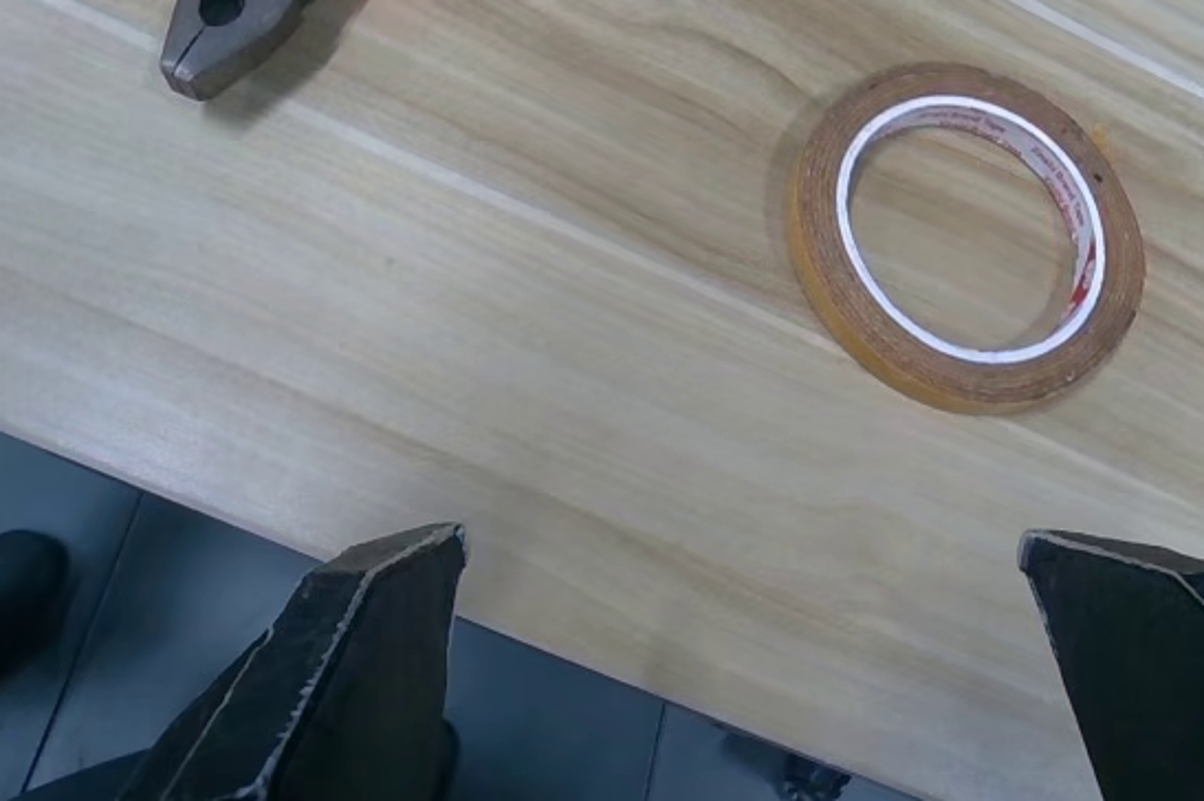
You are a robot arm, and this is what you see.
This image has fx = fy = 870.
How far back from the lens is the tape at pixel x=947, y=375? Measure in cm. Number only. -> 23.6
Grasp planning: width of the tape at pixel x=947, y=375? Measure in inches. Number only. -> 4.2
